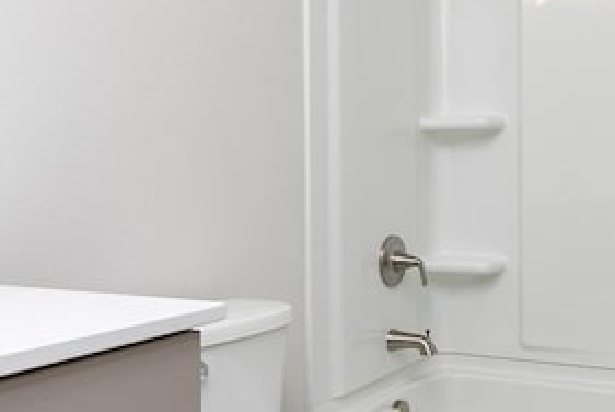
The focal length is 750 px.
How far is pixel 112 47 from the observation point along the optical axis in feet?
4.63

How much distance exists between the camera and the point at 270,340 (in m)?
1.45

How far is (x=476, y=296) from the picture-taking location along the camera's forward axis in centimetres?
232

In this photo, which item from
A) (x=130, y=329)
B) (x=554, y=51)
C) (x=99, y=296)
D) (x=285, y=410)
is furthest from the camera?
(x=554, y=51)

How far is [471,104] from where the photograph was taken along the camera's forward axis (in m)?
2.34

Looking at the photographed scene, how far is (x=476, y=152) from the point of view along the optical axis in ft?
7.61

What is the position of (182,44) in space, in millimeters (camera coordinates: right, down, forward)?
(-234, -315, 1547)

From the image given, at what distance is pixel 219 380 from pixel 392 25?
4.04 ft

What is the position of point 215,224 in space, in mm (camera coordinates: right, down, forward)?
(-181, 38, 1628)

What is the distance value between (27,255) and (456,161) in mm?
1421

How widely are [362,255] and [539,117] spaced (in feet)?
2.27

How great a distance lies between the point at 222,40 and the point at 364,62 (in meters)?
0.53

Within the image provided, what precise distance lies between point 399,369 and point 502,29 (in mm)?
1079

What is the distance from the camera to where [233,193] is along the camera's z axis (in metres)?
1.67

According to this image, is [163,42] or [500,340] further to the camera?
[500,340]

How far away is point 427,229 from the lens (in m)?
2.38

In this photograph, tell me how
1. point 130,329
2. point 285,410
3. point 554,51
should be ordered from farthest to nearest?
point 554,51 > point 285,410 > point 130,329

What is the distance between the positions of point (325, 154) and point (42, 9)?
0.79 metres

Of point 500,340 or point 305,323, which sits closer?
point 305,323

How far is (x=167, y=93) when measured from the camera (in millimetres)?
1514

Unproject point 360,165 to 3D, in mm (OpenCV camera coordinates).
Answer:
(146, -109, 2036)

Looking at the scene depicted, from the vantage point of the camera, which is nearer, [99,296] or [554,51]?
[99,296]

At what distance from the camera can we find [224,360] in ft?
4.43
